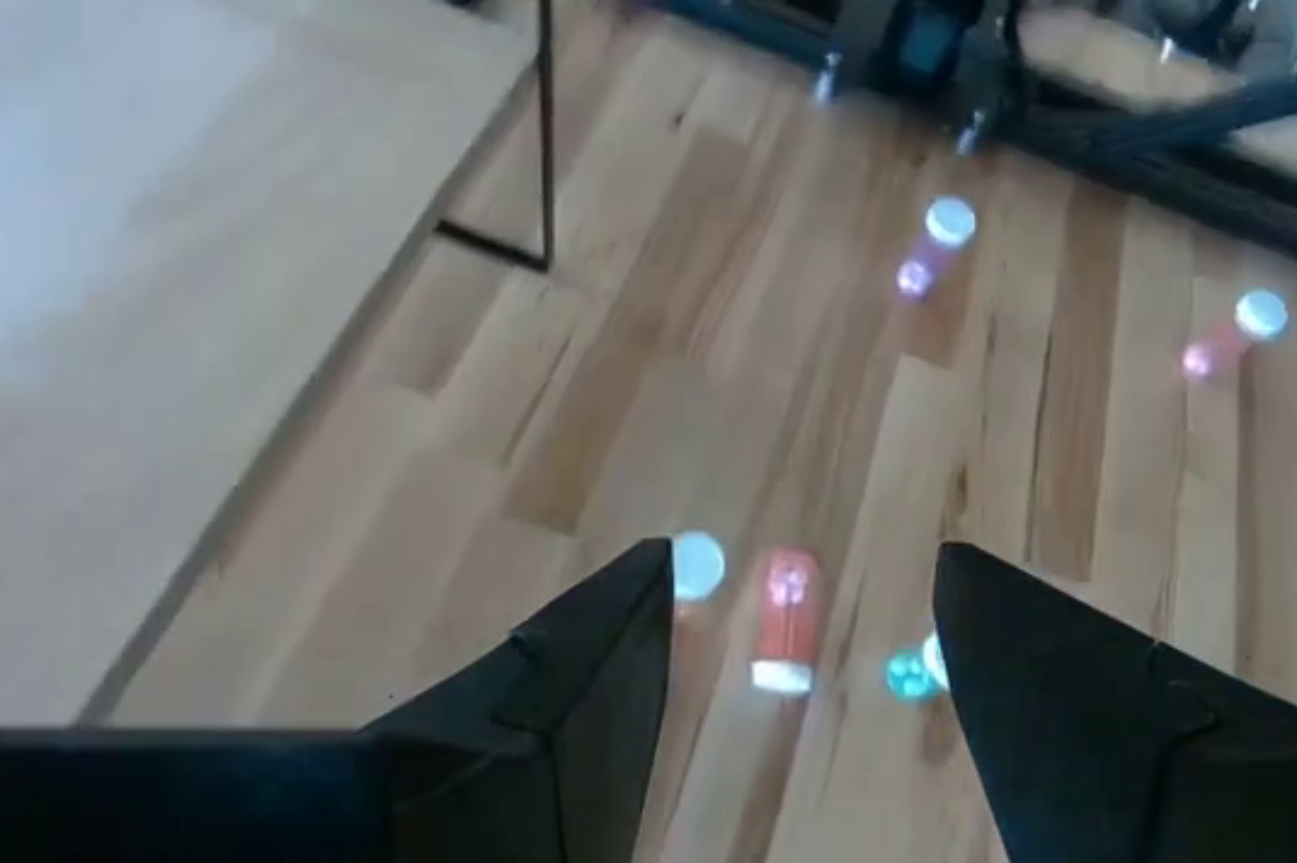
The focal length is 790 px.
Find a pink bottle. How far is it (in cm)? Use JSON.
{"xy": [1256, 326], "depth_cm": 44.7}
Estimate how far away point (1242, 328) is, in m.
0.457
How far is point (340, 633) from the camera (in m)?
0.342
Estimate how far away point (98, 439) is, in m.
0.216
